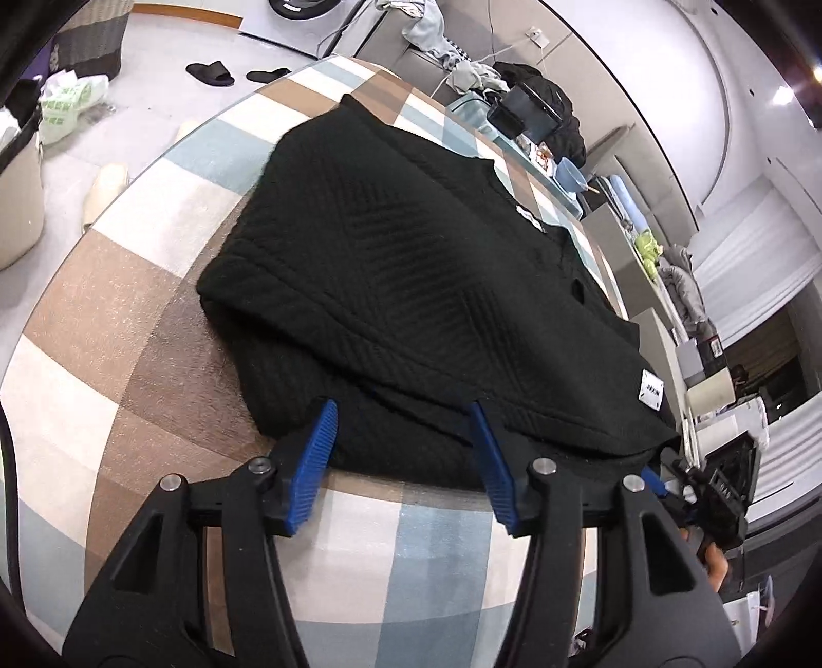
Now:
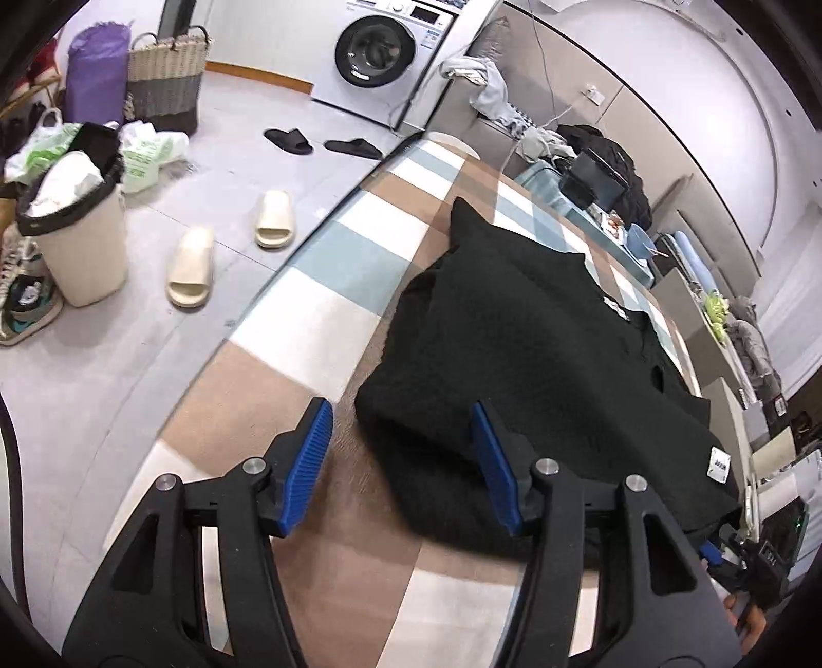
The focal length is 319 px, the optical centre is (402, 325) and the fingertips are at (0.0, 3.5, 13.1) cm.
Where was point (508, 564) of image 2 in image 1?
[393, 482]
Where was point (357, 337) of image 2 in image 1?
[214, 215]
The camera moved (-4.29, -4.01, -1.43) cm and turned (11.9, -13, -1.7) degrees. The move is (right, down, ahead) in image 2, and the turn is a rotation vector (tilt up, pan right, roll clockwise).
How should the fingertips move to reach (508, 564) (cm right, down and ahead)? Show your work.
Match in image 1: (393, 482)
Lens distortion: too large to triangulate
Depth by eye: about 14.6 cm
Right of the camera: about 6.5 cm
Down from the camera: about 14.7 cm
From the fingertips = (right, down, depth) - fingertips = (6.5, 14.7, 14.6) - (0.0, 3.5, 13.1) = (6.5, 11.2, 1.5) cm
Is that point where the fingertips would close? no
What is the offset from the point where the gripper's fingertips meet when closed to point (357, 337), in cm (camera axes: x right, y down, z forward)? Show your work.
Match in image 1: (214, 215)
Lens distortion: too large to triangulate
Depth by eye: about 20.8 cm
Right of the camera = (x - centre x) * depth / focal length = (357 - 402) * 20.8 / 319 = -2.9 cm
Down from the camera = (y - centre y) * depth / focal length = (337 - 325) * 20.8 / 319 = 0.8 cm
From the fingertips = (right, down, depth) - fingertips = (-2.9, 0.8, 20.8) - (0.0, 3.5, 13.1) = (-2.9, -2.7, 7.7) cm
Is that point where the fingertips would close? no
